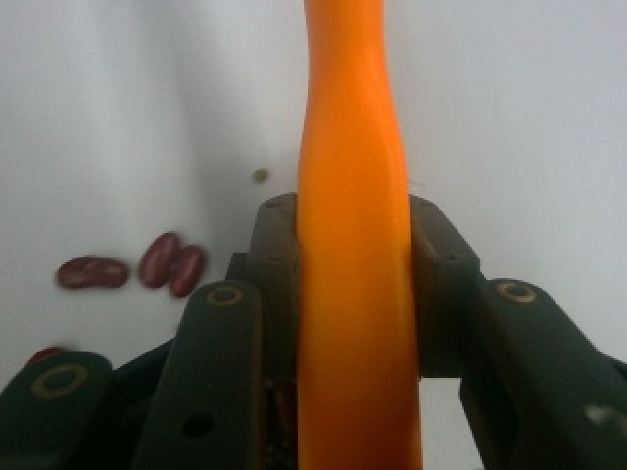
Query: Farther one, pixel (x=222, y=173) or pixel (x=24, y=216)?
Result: pixel (x=222, y=173)
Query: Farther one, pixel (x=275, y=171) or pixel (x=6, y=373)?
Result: pixel (x=275, y=171)
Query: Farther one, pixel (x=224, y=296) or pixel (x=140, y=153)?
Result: pixel (x=140, y=153)
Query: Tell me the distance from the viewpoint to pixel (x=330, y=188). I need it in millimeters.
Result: approx. 76 mm
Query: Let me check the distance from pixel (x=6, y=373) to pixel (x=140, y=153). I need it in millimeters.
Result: approx. 66 mm
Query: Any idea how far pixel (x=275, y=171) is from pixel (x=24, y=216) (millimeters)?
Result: approx. 71 mm
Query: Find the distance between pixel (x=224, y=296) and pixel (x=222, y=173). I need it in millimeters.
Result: approx. 67 mm
